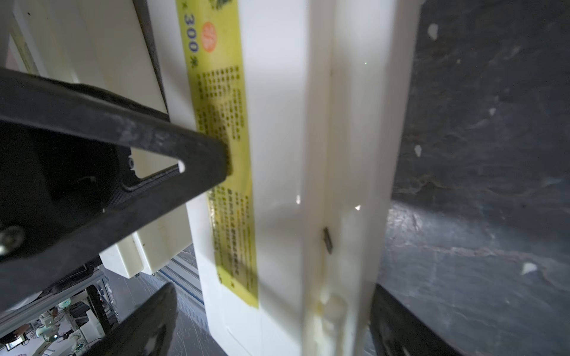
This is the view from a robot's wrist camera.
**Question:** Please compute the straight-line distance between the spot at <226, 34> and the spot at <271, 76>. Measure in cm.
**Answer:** 2.4 cm

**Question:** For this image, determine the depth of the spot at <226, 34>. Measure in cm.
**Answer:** 7.1 cm

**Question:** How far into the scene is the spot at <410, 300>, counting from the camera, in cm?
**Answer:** 14.8 cm

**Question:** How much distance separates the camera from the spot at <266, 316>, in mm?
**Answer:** 95 mm

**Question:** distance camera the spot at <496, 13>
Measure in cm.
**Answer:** 9.0 cm

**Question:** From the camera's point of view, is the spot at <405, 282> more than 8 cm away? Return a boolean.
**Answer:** true

